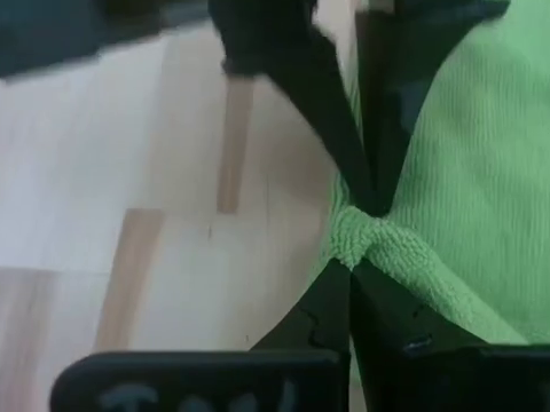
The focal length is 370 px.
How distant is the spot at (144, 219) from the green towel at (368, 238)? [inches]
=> 3.4 in.
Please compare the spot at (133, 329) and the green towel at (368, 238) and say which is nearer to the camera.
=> The green towel at (368, 238).
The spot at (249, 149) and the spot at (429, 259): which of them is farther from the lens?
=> The spot at (249, 149).
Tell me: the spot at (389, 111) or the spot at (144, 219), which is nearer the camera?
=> The spot at (389, 111).
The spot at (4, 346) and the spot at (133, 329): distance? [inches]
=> 1.7 in.
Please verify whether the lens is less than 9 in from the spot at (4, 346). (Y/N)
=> Y.
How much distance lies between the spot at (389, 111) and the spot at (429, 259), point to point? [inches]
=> 2.0 in.
